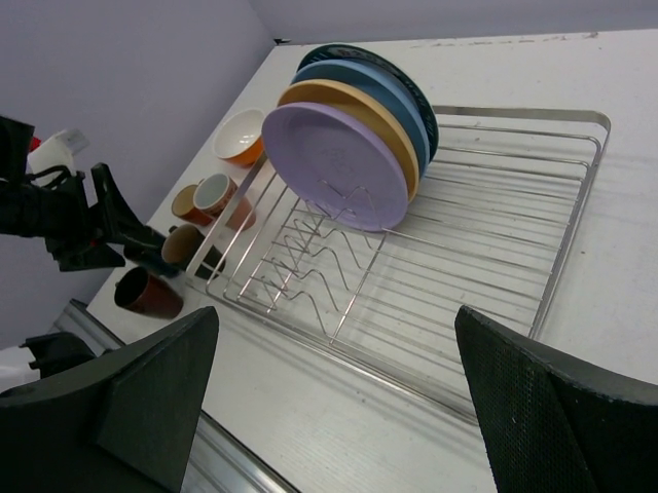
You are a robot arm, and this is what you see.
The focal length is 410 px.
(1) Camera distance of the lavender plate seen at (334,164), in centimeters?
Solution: Roughly 48.9 cm.
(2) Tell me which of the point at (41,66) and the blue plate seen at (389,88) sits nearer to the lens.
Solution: The blue plate seen at (389,88) is nearer the lens.
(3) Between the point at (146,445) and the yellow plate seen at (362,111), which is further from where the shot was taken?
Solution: The yellow plate seen at (362,111) is the more distant one.
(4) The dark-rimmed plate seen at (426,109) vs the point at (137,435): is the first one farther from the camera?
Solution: Yes.
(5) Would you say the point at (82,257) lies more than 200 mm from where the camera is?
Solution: Yes.
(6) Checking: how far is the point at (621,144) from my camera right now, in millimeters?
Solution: Roughly 458 mm.
